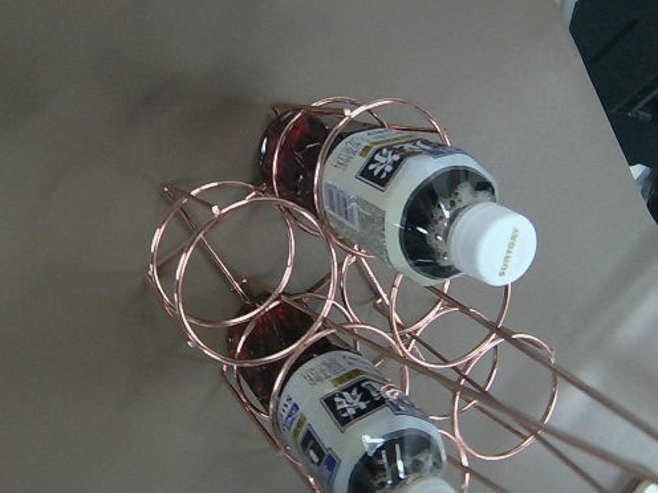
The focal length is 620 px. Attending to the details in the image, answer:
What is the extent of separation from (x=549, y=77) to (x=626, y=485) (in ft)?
1.726

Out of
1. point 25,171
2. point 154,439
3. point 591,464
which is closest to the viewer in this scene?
point 25,171

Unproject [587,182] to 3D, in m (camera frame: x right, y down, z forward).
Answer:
(0.217, -0.055, 0.528)

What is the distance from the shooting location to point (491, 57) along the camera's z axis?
0.446m

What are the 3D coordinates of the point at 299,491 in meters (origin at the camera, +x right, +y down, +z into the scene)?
(-0.025, 0.203, 0.518)

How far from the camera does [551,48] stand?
46.5cm

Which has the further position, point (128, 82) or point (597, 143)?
point (597, 143)

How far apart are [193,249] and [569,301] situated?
1.169 ft

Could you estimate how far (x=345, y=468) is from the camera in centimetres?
28.3

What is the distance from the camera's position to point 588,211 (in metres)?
0.541

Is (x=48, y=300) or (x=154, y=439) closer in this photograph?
(x=48, y=300)

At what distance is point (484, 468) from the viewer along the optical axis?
617 mm

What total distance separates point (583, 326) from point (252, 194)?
362 millimetres

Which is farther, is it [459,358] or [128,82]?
[459,358]

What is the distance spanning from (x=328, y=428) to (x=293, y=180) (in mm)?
149

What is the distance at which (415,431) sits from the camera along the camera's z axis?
0.289 meters

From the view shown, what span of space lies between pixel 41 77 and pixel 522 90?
1.094 feet

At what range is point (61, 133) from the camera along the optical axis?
13.67 inches

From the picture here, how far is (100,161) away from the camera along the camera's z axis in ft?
1.184

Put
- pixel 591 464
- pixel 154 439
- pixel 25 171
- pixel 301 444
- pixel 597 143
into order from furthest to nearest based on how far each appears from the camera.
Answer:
pixel 591 464 → pixel 597 143 → pixel 154 439 → pixel 25 171 → pixel 301 444

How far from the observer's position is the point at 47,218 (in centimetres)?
36.0

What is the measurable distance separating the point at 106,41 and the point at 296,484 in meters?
0.370

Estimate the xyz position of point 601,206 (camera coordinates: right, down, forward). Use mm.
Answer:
(237, -35, 546)
